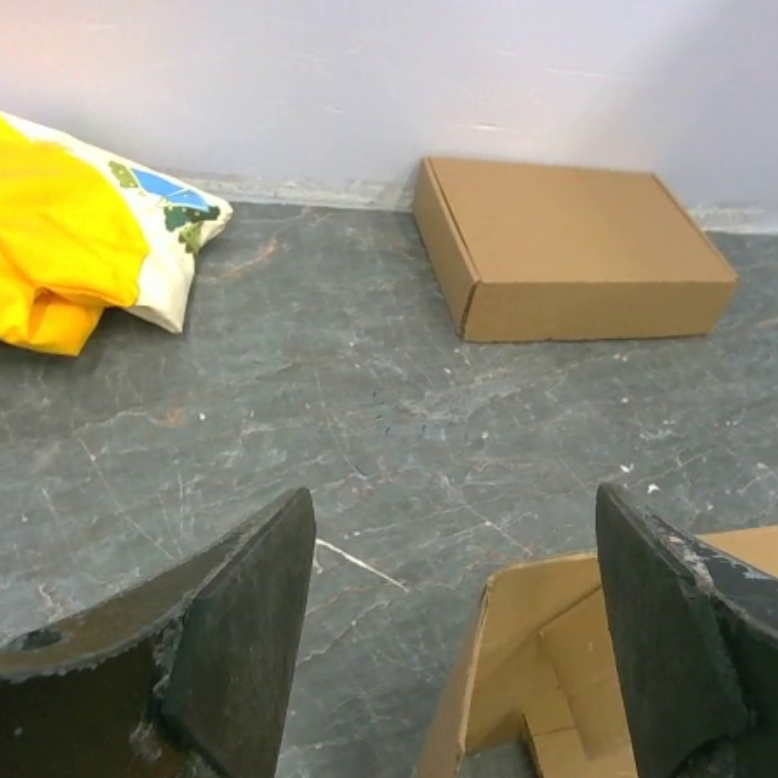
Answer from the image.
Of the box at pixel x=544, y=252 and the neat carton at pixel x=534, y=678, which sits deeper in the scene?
the box
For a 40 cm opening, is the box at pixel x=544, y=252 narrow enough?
yes
